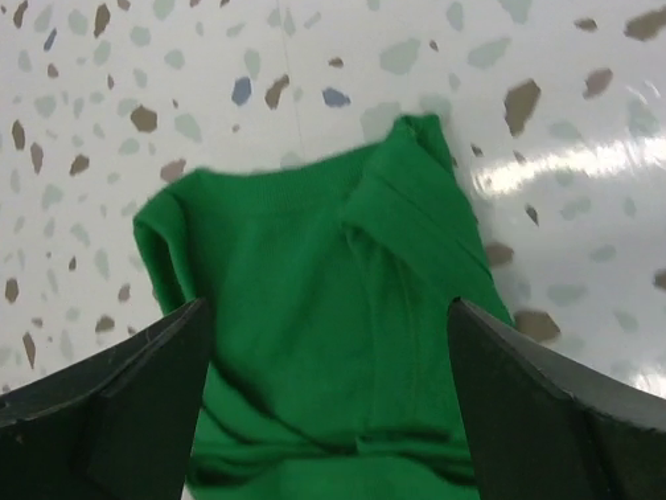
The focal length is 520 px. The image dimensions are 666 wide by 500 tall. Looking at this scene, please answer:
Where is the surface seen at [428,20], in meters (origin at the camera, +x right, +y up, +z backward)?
(0.046, 0.110, -0.248)

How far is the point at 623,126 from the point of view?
222 mm

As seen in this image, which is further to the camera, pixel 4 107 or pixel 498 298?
pixel 4 107

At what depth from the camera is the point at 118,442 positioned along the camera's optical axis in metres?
0.083

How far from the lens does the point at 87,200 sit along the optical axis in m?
0.341

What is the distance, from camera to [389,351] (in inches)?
10.38

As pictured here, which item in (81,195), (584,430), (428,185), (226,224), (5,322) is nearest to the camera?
(584,430)

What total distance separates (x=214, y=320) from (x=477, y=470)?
211 millimetres

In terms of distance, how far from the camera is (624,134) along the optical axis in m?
0.222

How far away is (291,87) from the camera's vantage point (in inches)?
10.97

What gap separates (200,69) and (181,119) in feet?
0.102

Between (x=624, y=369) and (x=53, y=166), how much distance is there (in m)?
0.359

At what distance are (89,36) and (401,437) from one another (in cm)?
30.6

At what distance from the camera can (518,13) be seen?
23.3 centimetres

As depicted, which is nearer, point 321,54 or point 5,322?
point 321,54

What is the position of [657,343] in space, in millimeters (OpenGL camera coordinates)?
(142, -41, -225)

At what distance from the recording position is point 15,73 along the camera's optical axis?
14.02 inches

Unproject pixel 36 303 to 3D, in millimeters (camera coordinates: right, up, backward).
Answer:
(-213, -38, -370)

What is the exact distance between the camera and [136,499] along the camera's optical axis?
9.1 cm

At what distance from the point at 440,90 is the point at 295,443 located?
0.200m

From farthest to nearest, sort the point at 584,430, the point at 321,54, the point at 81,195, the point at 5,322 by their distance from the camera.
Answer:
the point at 5,322
the point at 81,195
the point at 321,54
the point at 584,430

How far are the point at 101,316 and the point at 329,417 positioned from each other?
6.82 inches

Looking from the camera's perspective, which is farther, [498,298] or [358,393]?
[358,393]
